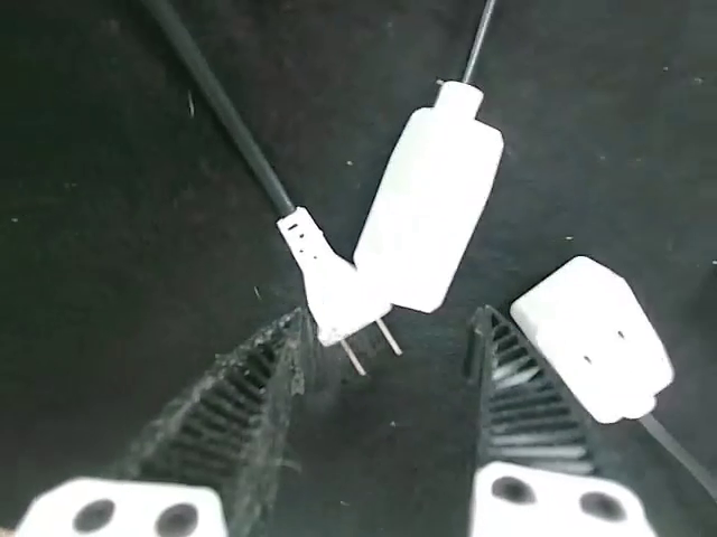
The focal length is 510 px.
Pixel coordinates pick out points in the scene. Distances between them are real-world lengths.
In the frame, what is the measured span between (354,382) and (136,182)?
0.092 meters

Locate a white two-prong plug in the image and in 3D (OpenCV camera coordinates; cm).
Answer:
[326,285], at (-0.7, 0.7, 14.2)

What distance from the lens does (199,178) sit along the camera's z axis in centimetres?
14.5

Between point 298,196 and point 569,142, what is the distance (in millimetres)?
81

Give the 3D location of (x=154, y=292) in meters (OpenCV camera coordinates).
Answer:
(-0.060, 0.009, 0.155)

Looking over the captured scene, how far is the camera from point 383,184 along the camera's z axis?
143 mm

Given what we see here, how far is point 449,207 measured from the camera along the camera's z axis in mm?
133

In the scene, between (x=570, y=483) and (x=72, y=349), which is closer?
(x=570, y=483)

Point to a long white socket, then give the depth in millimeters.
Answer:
(430,213), 134 millimeters

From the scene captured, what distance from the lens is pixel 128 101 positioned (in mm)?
137

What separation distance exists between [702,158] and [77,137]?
0.182 m

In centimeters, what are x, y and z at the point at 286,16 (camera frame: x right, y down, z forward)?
(-1.7, -6.4, 13.4)

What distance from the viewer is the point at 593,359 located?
0.500 ft

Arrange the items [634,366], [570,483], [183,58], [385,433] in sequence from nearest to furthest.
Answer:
[570,483] < [183,58] < [634,366] < [385,433]

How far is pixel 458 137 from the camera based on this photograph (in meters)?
0.129

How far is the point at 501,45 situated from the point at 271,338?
100 mm

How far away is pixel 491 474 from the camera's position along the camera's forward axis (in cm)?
7.6

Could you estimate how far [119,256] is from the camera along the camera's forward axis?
15.0 cm

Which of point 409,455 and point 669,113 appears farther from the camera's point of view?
point 409,455
